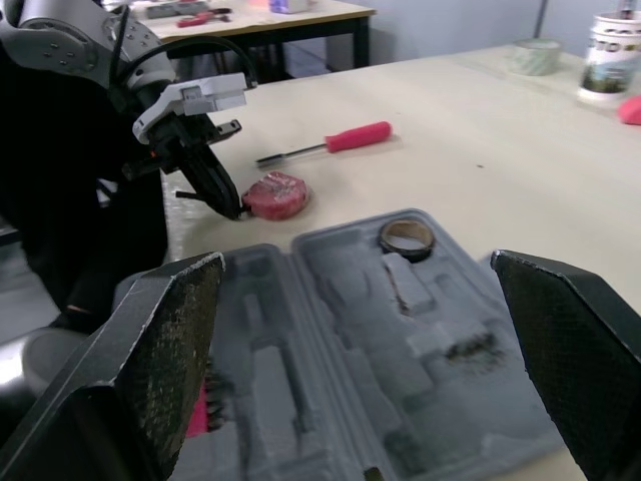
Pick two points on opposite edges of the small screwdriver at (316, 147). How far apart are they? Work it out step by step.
Real size ≈ 17.0 cm
Edge pixels: (256, 163), (392, 129)
Size in the image = √((392 - 256)² + (163 - 129)²) = 140 px
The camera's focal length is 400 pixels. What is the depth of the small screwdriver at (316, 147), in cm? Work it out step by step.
Depth = focal length · real size / size in the image = 400 · 17.0 / 140 = 48.6 cm
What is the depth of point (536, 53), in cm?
65.2
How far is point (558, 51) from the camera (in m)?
0.654
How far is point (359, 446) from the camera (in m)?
0.185
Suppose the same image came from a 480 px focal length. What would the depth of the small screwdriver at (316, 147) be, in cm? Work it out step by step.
Depth = focal length · real size / size in the image = 480 · 17.0 / 140 = 58.3 cm
